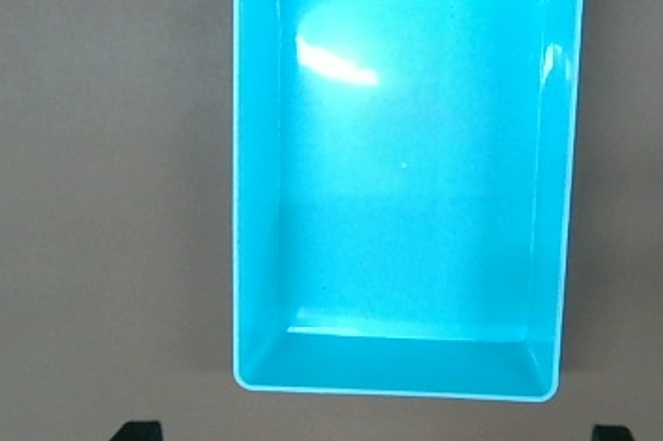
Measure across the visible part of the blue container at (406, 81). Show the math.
Physical size ≈ 24.4 cm
Edges: (236, 169), (570, 178)
Size in the image = √((570 − 236)² + (178 − 169)²) = 334 px
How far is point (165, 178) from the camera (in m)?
0.622
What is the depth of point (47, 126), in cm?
61.7
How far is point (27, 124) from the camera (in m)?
0.617
